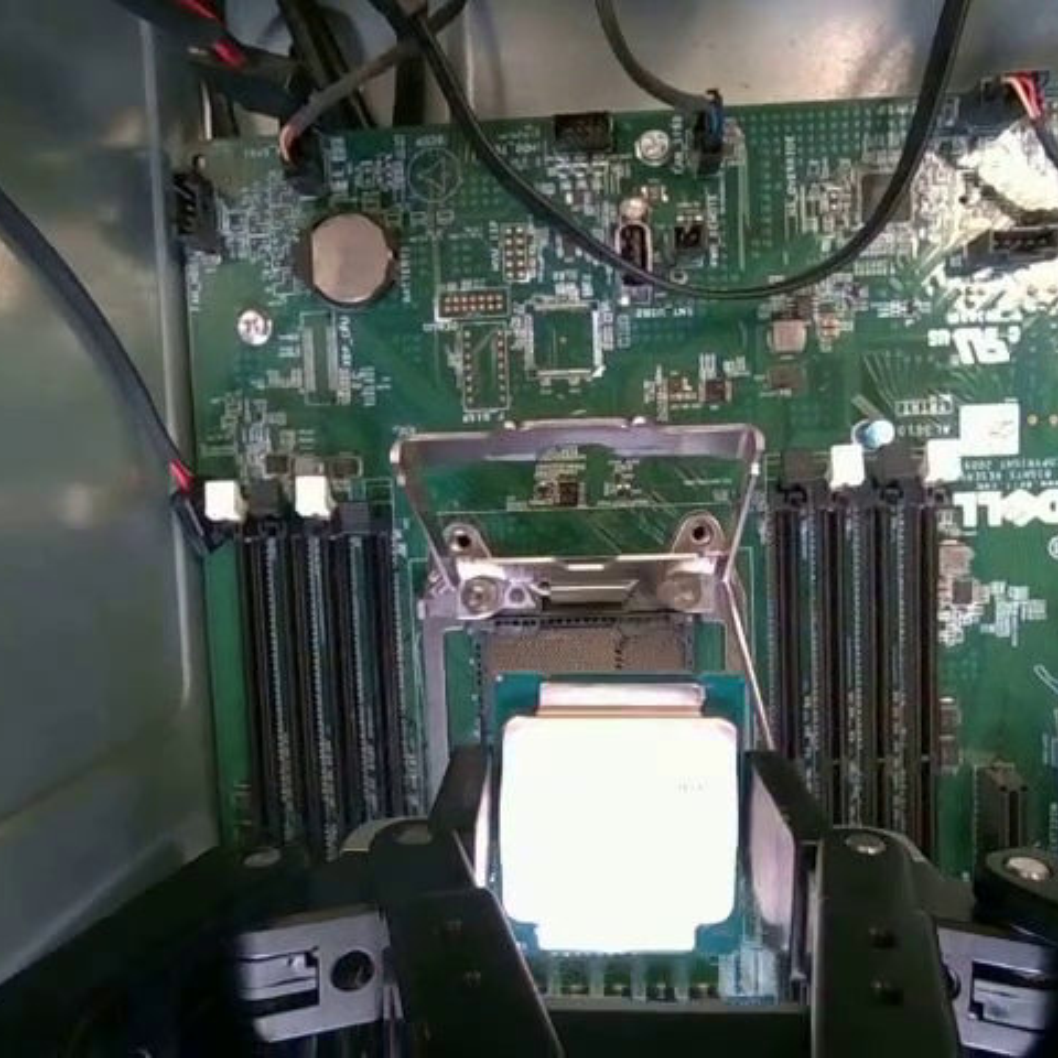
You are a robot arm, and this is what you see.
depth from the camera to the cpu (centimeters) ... 13.9
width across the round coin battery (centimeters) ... 2.4
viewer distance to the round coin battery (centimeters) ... 19.8
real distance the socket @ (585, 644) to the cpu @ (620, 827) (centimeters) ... 6.6
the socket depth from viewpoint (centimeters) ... 20.1
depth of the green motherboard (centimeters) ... 20.2
